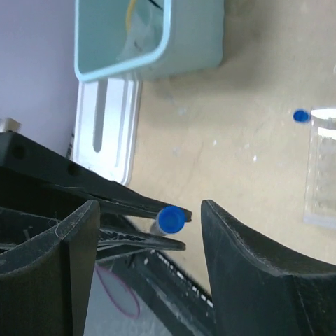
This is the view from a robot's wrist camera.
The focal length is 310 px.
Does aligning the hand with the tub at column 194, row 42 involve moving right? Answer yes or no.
Yes
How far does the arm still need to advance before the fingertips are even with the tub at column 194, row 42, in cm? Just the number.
28.8
